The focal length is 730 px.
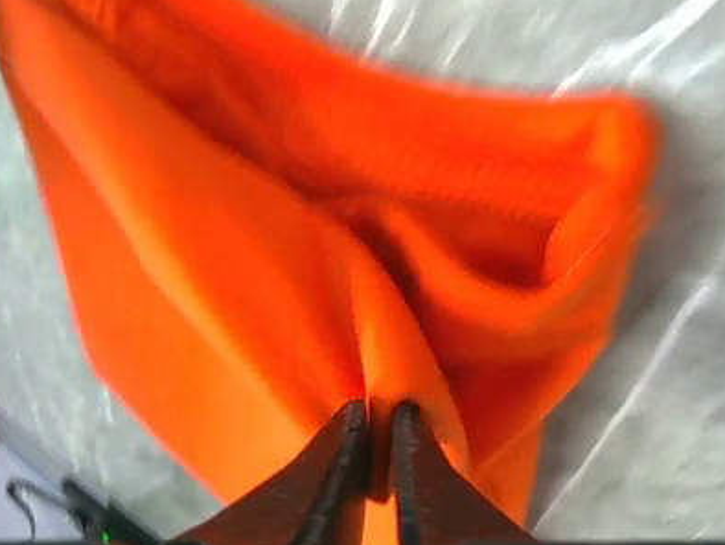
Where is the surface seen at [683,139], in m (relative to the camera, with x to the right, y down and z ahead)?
(0.065, -0.027, 0.145)

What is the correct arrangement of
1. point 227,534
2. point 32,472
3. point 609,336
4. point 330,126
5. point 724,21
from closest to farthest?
point 227,534 < point 724,21 < point 609,336 < point 330,126 < point 32,472

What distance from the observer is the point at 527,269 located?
6.75 inches

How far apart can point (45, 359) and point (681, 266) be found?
50.4 cm

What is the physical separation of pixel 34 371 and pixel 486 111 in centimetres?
52.1

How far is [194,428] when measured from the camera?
0.983 ft

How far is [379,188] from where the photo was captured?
19.2 cm

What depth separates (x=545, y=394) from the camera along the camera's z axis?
17.2 cm

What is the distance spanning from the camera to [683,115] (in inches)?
5.63

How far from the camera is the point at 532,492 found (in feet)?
0.74

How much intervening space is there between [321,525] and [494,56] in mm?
122

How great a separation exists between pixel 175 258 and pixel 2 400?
0.63 metres

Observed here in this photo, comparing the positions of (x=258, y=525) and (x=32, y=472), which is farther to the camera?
(x=32, y=472)

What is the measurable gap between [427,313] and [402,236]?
0.81 inches

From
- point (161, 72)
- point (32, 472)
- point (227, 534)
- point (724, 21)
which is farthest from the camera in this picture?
point (32, 472)

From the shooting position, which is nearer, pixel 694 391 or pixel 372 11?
pixel 694 391

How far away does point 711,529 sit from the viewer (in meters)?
0.18

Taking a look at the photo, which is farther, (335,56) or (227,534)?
(335,56)

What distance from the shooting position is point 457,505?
87 millimetres

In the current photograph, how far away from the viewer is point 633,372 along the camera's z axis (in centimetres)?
17.8

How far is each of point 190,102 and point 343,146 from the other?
56 millimetres

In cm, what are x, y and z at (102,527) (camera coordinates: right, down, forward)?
(-22.3, 21.8, 61.4)

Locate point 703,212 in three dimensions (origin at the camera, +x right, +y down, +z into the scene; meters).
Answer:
(0.071, -0.013, 0.148)
